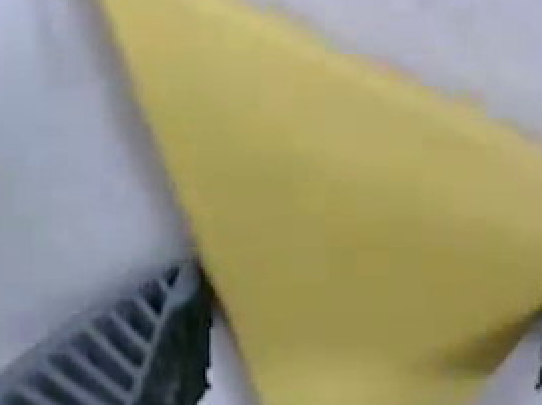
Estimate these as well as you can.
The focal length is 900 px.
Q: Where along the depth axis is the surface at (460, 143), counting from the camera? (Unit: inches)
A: 4.3 inches
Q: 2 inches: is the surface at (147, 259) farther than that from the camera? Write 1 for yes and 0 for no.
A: 1
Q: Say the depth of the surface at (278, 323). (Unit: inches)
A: 4.7 inches
